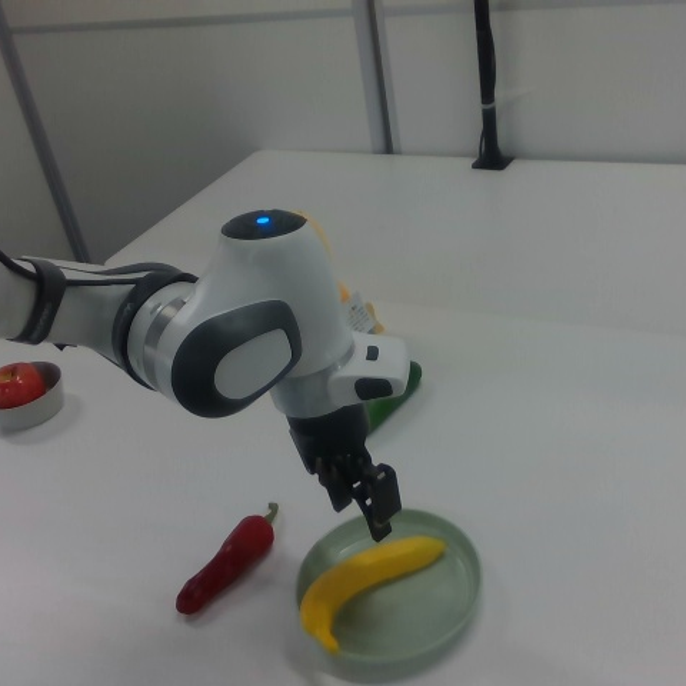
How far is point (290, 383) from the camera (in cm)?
74.1
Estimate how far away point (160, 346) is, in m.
0.661
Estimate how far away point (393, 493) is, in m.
0.812
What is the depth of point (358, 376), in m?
0.744
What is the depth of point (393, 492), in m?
0.811
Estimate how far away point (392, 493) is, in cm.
81.0
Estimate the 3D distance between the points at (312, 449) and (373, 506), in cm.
8.2
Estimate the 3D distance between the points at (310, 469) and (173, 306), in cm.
28.9
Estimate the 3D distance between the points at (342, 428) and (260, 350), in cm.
14.8
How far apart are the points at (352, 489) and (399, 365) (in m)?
0.147
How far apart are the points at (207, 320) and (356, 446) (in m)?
0.214
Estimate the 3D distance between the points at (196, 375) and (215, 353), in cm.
2.2
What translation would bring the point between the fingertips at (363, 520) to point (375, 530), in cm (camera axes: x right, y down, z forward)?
1.2, 0.2, -3.8
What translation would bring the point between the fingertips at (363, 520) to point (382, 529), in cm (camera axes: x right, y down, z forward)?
1.9, 0.0, -4.3
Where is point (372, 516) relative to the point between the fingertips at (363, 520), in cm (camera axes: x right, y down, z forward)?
0.9, -1.6, -5.9
